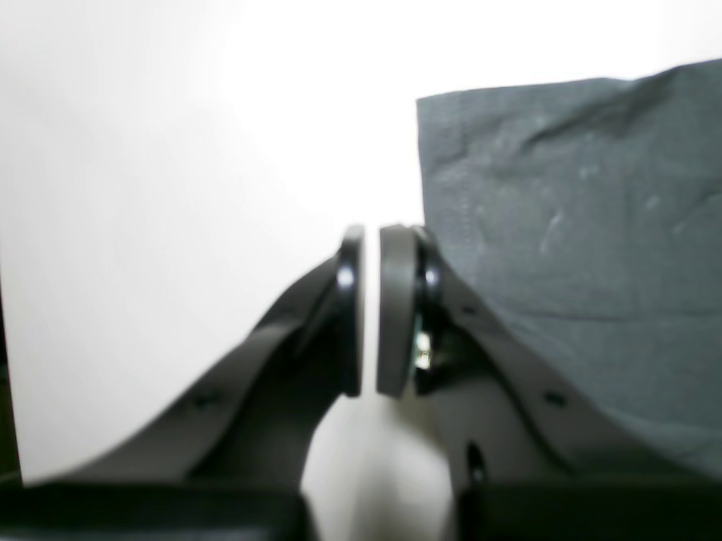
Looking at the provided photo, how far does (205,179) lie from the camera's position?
0.198 meters

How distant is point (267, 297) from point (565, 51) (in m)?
0.154

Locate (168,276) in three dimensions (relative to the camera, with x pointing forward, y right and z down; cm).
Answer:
(20.7, -9.4, 0.3)

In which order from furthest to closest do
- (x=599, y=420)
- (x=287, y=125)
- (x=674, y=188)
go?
(x=287, y=125) > (x=674, y=188) > (x=599, y=420)

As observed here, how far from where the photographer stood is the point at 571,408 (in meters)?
0.060

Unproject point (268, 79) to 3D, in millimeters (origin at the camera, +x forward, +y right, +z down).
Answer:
(185, -41, -85)

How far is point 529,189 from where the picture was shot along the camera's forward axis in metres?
0.148

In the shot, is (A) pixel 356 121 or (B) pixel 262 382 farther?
(A) pixel 356 121

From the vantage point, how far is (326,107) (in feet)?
0.576

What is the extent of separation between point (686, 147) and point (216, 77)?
193mm

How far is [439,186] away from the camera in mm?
159

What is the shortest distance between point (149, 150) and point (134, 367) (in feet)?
0.364

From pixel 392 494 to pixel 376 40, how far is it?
189mm

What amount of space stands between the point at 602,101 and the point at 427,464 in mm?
152

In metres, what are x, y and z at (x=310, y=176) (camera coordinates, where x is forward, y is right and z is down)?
(0.179, -0.022, -0.041)

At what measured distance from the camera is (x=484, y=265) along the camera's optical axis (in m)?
0.154

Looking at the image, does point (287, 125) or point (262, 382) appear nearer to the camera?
point (262, 382)

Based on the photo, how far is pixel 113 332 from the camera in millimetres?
221

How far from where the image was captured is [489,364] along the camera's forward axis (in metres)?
0.071

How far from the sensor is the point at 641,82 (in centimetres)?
13.3

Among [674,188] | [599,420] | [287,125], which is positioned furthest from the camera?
[287,125]

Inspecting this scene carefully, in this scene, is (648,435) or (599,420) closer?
(599,420)

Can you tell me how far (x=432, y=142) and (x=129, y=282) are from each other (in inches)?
6.57
